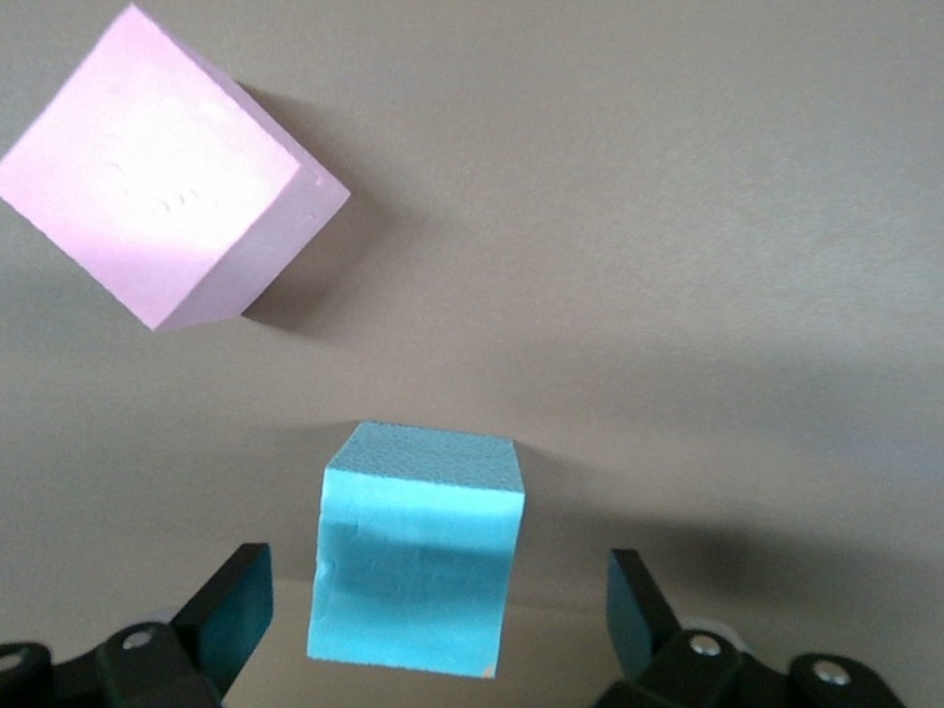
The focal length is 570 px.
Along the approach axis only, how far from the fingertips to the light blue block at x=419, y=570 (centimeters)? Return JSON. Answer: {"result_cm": 0.7}
